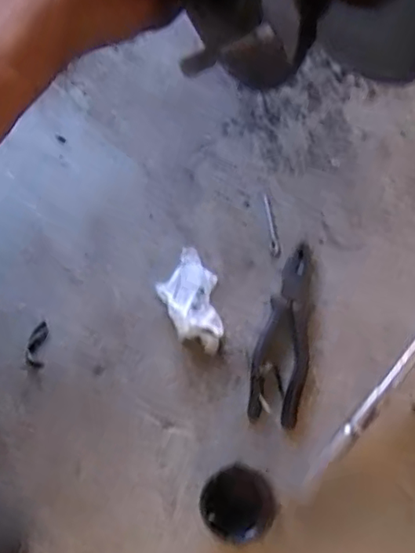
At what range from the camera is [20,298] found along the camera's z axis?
613mm

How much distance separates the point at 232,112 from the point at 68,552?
1.655ft

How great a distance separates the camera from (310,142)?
680mm

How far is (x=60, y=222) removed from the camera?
25.03 inches

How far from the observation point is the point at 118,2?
11.97 inches

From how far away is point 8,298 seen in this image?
0.61 m

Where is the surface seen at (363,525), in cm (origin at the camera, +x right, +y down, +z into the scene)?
(15.6, 25.1, 57.8)

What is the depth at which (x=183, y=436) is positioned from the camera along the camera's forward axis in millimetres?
587

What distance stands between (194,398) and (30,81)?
378 mm

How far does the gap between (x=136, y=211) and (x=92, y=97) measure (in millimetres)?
146

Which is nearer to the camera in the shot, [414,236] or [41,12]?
[41,12]

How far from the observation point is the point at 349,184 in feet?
2.21

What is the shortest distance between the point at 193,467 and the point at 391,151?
16.59 inches

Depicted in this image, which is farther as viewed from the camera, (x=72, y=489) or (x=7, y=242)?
(x=7, y=242)

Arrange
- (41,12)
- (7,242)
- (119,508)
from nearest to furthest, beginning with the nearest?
(41,12) < (119,508) < (7,242)

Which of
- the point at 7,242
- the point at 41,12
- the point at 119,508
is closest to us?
the point at 41,12

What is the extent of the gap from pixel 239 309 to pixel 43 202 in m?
0.25

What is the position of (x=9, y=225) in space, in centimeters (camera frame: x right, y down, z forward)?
(-21.6, -5.5, 63.3)

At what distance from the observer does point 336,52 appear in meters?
0.42

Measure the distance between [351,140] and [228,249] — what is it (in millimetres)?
202

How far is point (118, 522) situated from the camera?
56.8 cm

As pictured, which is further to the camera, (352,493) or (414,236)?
(414,236)

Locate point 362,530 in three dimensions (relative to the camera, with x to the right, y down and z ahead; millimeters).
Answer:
(155, 255, 576)
